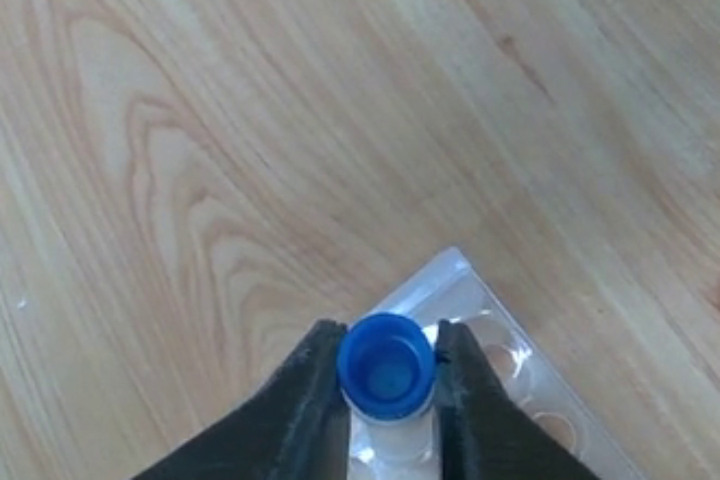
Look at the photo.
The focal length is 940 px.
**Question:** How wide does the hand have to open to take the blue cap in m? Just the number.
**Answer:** 0.013

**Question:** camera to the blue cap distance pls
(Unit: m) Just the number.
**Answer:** 0.126

